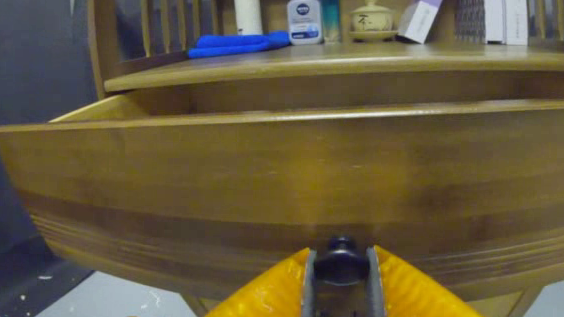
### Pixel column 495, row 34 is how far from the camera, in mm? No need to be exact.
341

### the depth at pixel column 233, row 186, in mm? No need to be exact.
145

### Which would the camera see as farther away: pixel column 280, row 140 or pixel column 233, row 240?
pixel column 233, row 240

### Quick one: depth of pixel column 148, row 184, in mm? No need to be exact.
157

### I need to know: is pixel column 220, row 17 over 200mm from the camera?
yes

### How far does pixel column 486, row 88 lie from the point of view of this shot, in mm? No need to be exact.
289

